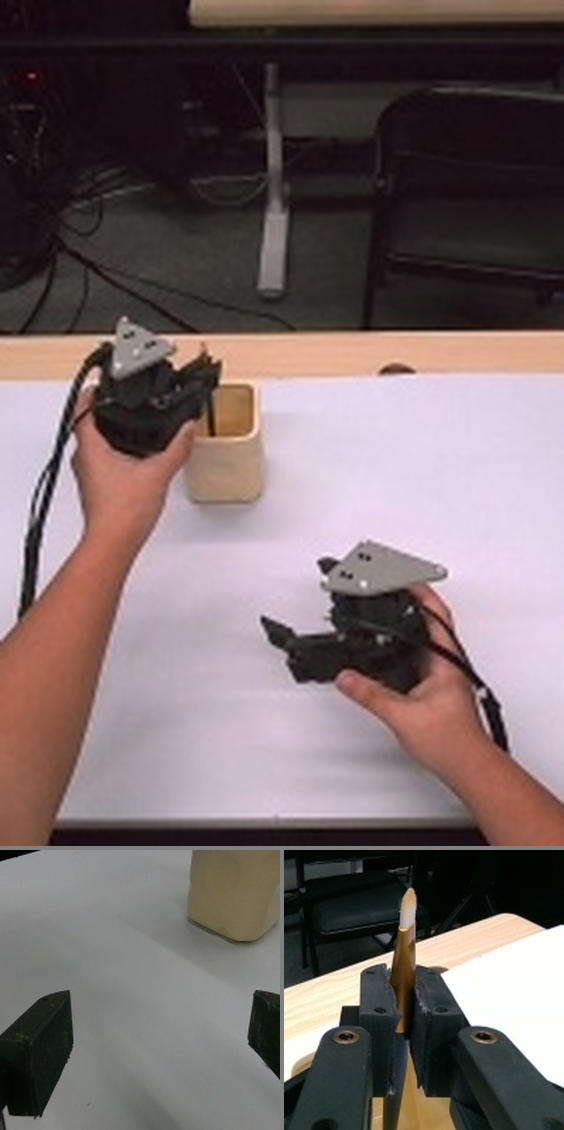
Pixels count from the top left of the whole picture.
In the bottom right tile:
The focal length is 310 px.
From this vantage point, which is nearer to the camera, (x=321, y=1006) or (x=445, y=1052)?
(x=445, y=1052)

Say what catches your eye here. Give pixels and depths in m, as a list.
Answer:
- slim brown pen (404, 955): 0.097 m

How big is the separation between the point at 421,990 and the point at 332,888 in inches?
43.09

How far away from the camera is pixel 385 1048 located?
0.082m

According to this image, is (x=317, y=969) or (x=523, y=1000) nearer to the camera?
(x=523, y=1000)

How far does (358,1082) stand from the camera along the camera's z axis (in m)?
0.058

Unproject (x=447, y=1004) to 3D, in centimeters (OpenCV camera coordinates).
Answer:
(0.6, 0.4, 8.7)

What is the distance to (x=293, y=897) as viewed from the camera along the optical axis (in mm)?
1885

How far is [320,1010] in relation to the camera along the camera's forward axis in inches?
13.92

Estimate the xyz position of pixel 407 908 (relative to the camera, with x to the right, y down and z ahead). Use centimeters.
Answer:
(-0.5, -2.5, 9.5)

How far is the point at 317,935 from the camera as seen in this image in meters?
0.926

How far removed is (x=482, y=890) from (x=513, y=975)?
1.046m

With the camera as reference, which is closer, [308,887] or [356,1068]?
[356,1068]

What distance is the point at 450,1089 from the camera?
87 mm

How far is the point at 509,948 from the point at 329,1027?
0.919 feet

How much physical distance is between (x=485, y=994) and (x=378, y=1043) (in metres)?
0.307

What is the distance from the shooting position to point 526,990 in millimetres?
391

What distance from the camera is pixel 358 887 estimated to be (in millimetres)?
1105
